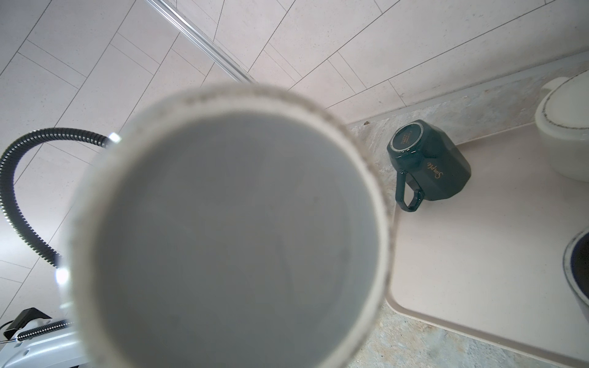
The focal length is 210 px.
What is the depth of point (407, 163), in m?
0.308
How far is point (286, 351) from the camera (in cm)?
6.2
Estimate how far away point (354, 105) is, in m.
0.595
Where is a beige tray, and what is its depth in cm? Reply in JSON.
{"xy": [479, 281], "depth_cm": 26.4}
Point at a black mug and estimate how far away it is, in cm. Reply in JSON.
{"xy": [428, 161], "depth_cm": 30.1}
